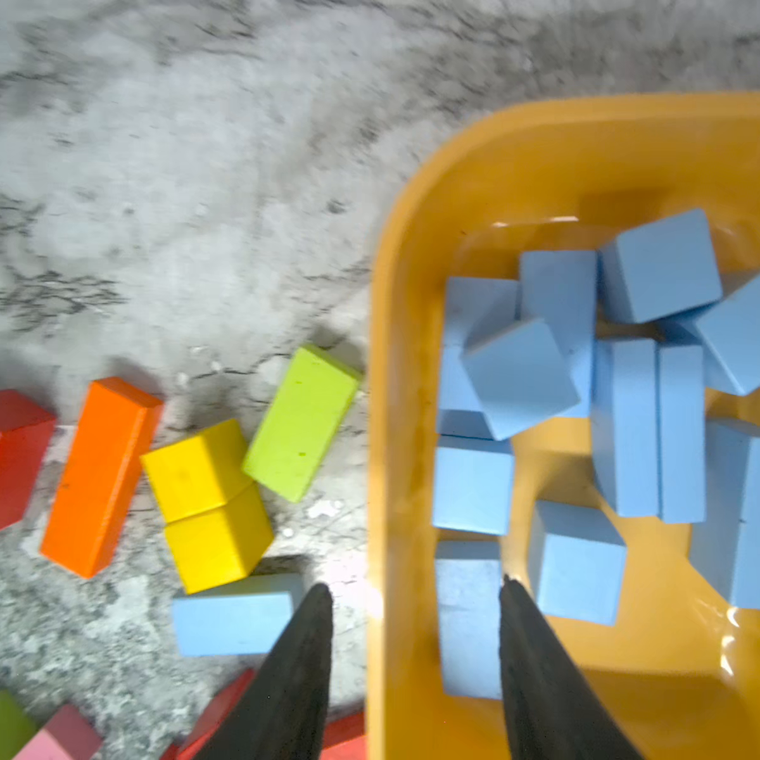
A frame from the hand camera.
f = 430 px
The in-plane displacement between the gripper axis and the blue block near x=658, y=262 amounts to 8.1 cm to the right and 5.3 cm up.
Straight-line range from the fingertips to the blue brick near x=578, y=547: 9.0 cm.
From the hand's current position, the blue cube near x=472, y=468 is to the right.
